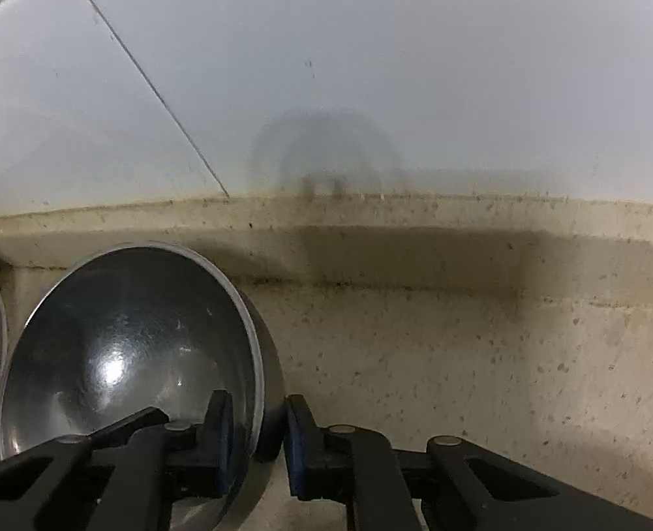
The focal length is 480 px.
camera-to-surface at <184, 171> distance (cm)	20.9
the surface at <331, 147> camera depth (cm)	17.7
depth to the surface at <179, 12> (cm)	13.7
